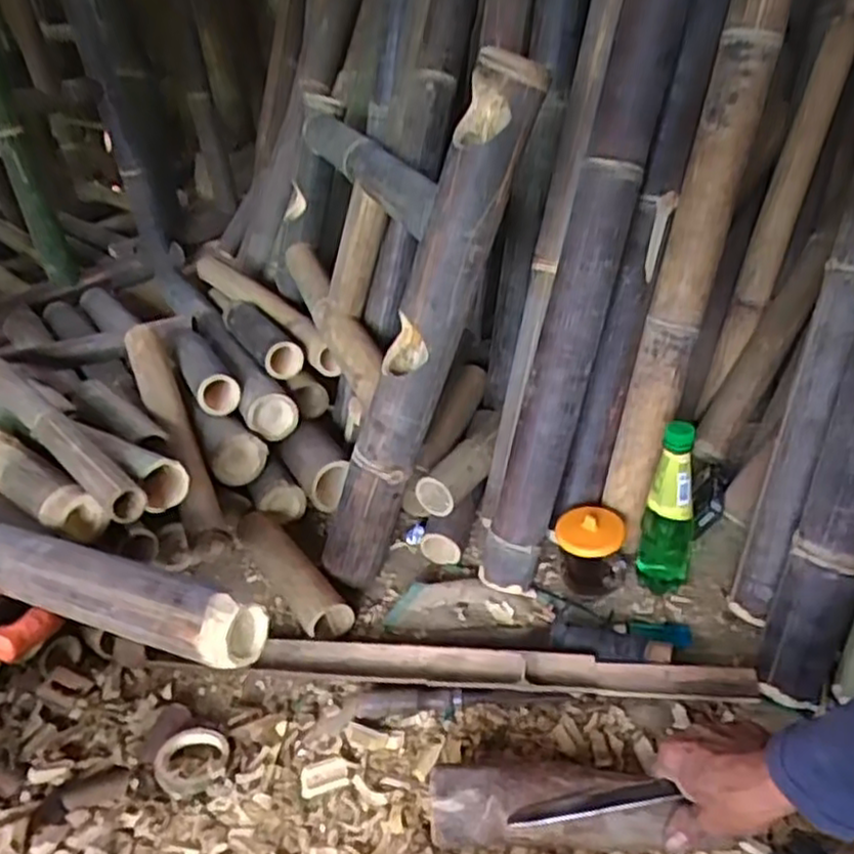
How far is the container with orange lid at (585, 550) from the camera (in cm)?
89.5
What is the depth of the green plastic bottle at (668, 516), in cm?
85.9
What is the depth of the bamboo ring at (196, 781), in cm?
76.7
